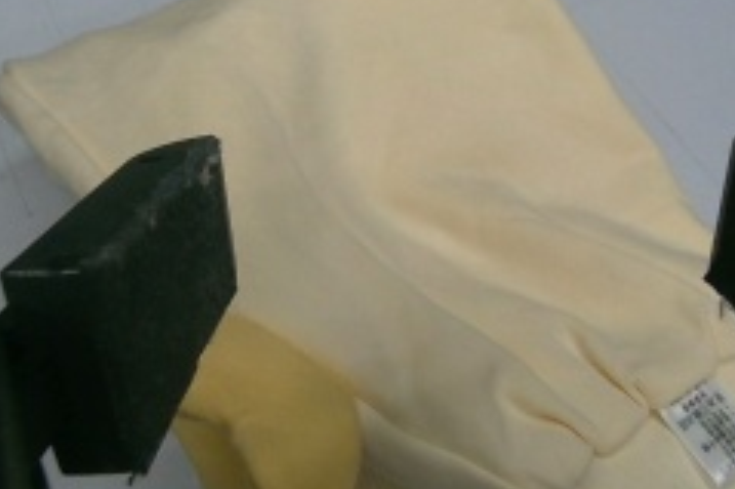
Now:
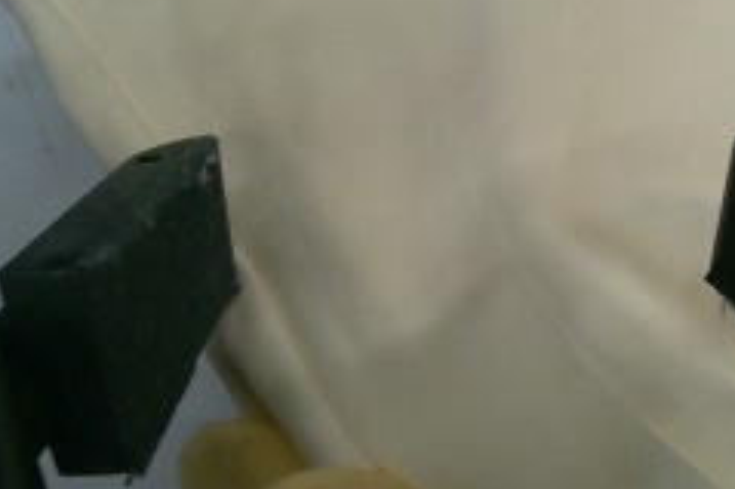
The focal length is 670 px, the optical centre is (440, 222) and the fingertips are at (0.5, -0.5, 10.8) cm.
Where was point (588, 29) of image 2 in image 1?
[394, 77]
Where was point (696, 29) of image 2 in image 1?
[475, 71]
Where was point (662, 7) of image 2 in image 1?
[448, 60]
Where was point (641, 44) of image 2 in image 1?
[435, 84]
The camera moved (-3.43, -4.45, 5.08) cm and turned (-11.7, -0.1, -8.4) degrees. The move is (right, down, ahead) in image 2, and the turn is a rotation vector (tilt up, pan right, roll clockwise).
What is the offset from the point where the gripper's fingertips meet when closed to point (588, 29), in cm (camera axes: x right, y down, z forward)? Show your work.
Same point in image 1: (394, 77)
Lens distortion: small
Without the rotation = (394, 77) rotated by (11.7, 0.1, 8.4) degrees = (426, -80)
Shift in x = 426 - 588 = -162 px
Pixels from centre = 426 - 440 = -14 px
Depth = (focal length · move right - pixels from centre · move ahead) / shift = (670 · (-3.43) - (-14) · 5.08) / (-162) = (-2298.1 - (-71.12)) / (-162) = -2226.98 / (-162) = 13.7 cm
Right of the camera = (x - centre x) · depth / focal length = (588 - 440) · 13.7 / 670 = 3.0 cm
Down from the camera = (y - centre y) · depth / focal length = (29 - 222) · 13.7 / 670 = -3.9 cm
Offset = (right, down, depth) - fingertips = (3.0, -3.9, 13.7) - (0.5, -0.5, 10.8) = (2.5, -3.4, 2.9) cm
Between the fingers? no
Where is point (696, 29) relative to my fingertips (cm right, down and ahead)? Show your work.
Same point in image 1: (475, 71)
Lens distortion: small
Without the rotation = (475, 71) rotated by (11.7, 0.1, 8.4) degrees = (512, -74)
Shift in x = 512 - 696 = -184 px
Pixels from centre = 512 - 440 = 72 px
Depth = (focal length · move right - pixels from centre · move ahead) / shift = (670 · (-3.43) - 72 · 5.08) / (-184) = (-2298.1 - 365.76) / (-184) = -2663.86 / (-184) = 14.5 cm
Right of the camera = (x - centre x) · depth / focal length = (696 - 440) · 14.5 / 670 = 5.5 cm
Down from the camera = (y - centre y) · depth / focal length = (29 - 222) · 14.5 / 670 = -4.2 cm
Offset = (right, down, depth) - fingertips = (5.5, -4.2, 14.5) - (0.5, -0.5, 10.8) = (5.0, -3.7, 3.7) cm
Between the fingers? no
